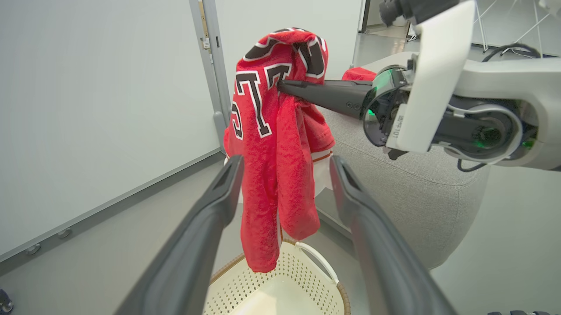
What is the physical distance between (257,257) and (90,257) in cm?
68.7

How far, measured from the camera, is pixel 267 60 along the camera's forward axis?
18.0cm

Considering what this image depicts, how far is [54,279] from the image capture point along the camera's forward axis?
1.798ft

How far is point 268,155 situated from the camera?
0.662 feet

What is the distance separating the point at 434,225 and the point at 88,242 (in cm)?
93.7

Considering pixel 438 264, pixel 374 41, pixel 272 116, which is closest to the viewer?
pixel 272 116

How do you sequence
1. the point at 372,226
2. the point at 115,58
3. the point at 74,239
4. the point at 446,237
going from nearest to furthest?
the point at 372,226, the point at 446,237, the point at 115,58, the point at 74,239

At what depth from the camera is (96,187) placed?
0.640 metres

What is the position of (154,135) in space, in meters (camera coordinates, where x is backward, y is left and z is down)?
(-0.708, 0.420, -0.052)

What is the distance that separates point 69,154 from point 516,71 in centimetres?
84.3

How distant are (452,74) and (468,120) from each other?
0.043m

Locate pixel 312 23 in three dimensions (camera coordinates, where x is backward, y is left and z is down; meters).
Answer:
(-1.010, -0.151, -0.609)

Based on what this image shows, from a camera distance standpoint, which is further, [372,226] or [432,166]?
[432,166]

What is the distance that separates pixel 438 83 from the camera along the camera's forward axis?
0.120 metres

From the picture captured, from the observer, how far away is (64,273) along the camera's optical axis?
1.848ft

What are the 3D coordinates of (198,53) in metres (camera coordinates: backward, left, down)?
(-0.703, 0.273, -0.327)

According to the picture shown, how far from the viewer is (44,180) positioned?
538mm

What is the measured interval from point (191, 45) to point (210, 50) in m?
0.070

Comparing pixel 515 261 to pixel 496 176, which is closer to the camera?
pixel 515 261

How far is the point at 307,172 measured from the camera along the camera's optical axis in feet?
0.629

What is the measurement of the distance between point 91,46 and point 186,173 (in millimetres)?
531

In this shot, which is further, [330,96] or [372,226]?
[330,96]

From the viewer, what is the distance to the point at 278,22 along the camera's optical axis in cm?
87.1
